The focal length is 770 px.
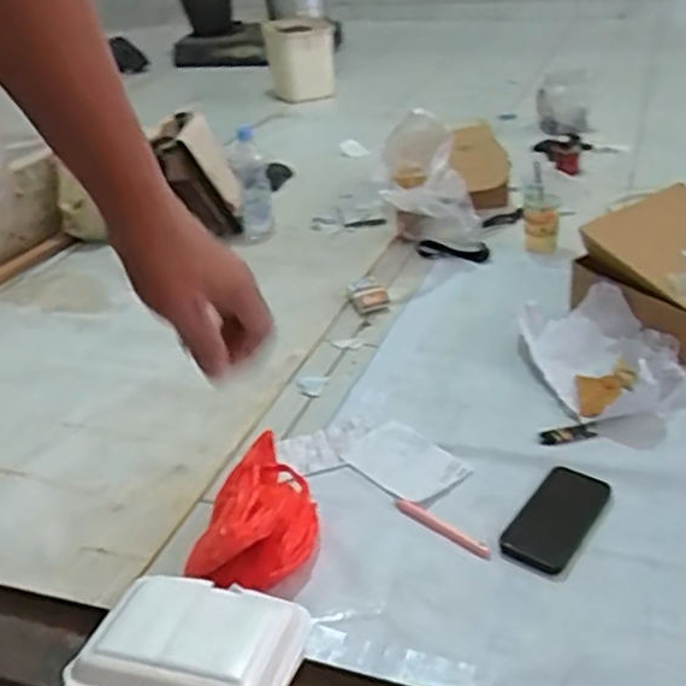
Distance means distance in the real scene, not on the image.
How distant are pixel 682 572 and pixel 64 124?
2.417ft

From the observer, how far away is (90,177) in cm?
46.6

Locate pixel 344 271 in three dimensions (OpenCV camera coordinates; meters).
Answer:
(0.004, -0.139, 1.503)

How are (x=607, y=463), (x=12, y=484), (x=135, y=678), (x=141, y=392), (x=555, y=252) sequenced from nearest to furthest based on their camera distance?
(x=135, y=678), (x=607, y=463), (x=12, y=484), (x=141, y=392), (x=555, y=252)

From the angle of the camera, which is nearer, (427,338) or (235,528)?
(235,528)

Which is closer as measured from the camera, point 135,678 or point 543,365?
point 135,678

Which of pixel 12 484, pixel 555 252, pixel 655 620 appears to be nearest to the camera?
pixel 655 620

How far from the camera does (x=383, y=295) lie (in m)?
1.37

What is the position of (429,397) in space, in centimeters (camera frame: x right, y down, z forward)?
(12.8, 8.1, 114.5)

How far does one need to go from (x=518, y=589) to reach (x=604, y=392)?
0.35m

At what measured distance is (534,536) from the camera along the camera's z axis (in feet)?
2.87

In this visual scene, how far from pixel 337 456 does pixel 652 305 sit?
0.52 meters

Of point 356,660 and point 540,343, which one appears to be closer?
point 356,660

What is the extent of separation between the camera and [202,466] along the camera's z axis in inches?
42.30

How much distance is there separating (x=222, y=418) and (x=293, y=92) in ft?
6.08

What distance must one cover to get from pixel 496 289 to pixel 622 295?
10.35 inches

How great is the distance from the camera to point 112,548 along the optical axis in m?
0.95

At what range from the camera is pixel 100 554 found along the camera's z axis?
3.111 feet

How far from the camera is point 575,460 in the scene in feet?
3.21

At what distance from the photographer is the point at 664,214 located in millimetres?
1225

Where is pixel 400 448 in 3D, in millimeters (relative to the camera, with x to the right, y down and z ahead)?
(78, 142, 1047)

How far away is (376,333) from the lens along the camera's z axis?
1.32 metres

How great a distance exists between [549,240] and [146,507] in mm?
898
